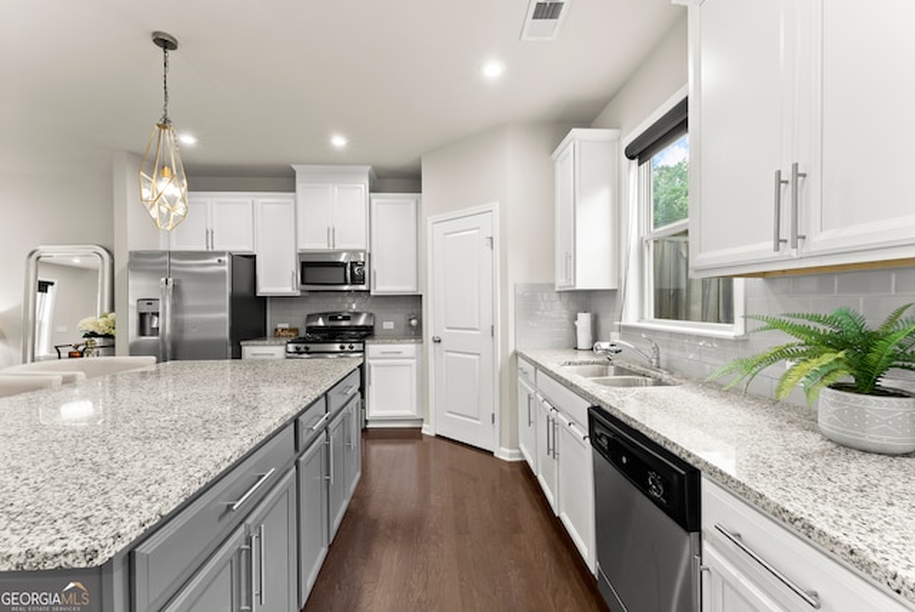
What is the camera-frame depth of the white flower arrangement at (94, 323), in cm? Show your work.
Edge pixels: (78, 325), (115, 325)
Actual size across the line of sight ~ 39.1 cm
Size in pixels = 115 - 78 = 37 px
Focal length ~ 440 px
Depth = focal length * actual size / size in pixels = 440 * 39.1 / 37 = 465.0 cm
